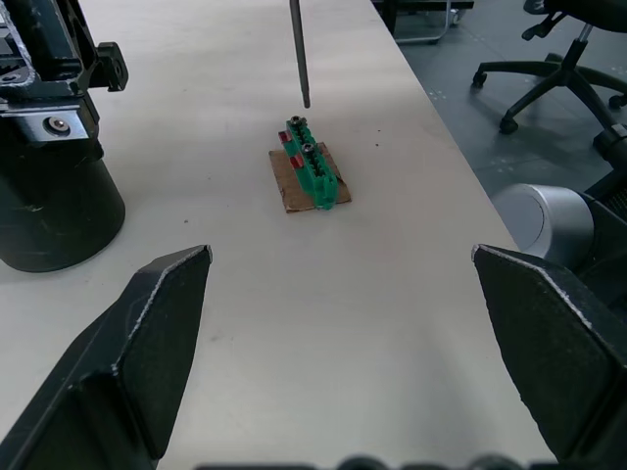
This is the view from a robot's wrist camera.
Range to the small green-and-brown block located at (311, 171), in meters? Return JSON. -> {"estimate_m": 0.15}
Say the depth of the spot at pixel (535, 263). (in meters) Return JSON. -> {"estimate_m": 0.08}
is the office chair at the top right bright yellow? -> no, it's black
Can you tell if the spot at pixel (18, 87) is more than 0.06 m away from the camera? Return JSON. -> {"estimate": true}
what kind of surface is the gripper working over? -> It's over a smooth, pale tabletop.
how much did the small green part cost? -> can't tell from the photo
